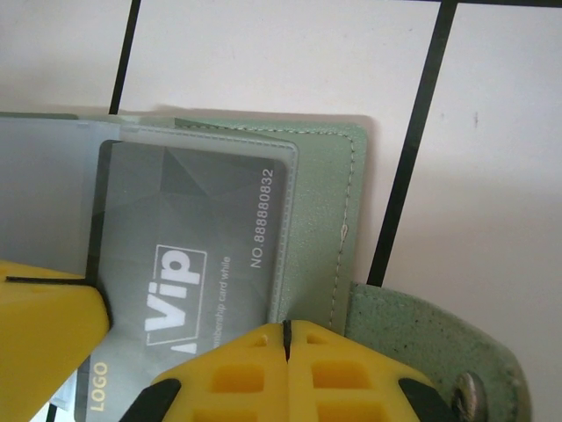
the open card holder seen at (320, 202) gripper-relative location (cm; count left and down and forward as positive) ... -1, -3, 2
